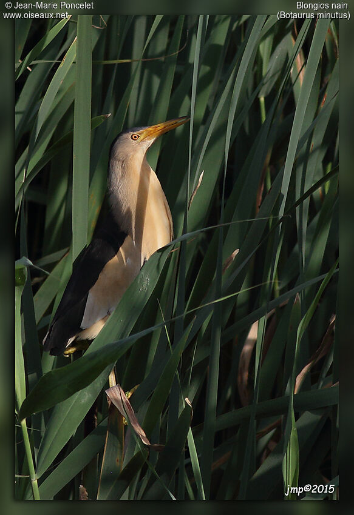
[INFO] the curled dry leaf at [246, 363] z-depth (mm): 873
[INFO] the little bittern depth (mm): 885
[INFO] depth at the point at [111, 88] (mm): 868
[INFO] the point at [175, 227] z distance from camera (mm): 867
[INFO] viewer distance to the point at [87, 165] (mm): 864
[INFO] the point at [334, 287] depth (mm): 875
